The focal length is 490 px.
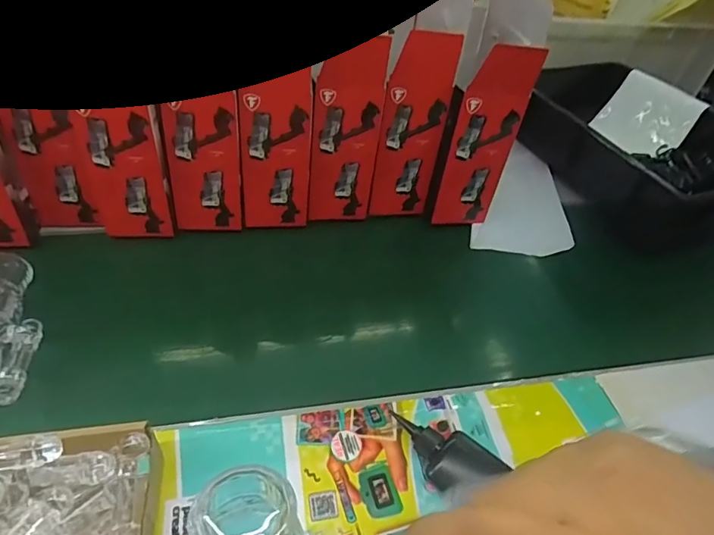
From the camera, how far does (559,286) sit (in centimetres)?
75.5

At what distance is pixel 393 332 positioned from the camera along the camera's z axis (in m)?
0.847

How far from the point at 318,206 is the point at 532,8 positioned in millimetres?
355

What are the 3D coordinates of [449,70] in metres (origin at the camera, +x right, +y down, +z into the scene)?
(0.111, -0.238, 0.588)

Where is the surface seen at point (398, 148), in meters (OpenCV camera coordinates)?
(0.055, -0.159, 0.650)

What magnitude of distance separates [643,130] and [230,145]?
69.2 centimetres

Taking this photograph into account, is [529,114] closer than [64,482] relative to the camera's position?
No

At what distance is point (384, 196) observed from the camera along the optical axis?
2.285 ft

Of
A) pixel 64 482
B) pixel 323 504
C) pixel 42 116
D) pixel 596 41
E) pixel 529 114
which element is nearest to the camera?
pixel 64 482

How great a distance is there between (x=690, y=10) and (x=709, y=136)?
1.130 ft

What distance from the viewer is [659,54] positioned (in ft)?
3.217

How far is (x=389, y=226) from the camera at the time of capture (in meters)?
0.749

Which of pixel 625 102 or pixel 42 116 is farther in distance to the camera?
pixel 625 102

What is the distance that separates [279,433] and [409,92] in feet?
1.383

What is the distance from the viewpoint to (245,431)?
464 millimetres

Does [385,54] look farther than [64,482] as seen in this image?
Yes

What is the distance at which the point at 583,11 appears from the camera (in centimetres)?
92.4

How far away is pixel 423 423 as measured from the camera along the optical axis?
1.573ft

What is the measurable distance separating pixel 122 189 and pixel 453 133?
1.377ft

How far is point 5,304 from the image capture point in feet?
1.667

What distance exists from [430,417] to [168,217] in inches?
16.13

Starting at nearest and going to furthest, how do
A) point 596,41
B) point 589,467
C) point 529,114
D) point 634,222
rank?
1. point 589,467
2. point 634,222
3. point 529,114
4. point 596,41

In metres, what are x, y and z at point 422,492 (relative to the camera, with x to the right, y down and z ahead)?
(0.059, 0.203, 0.439)
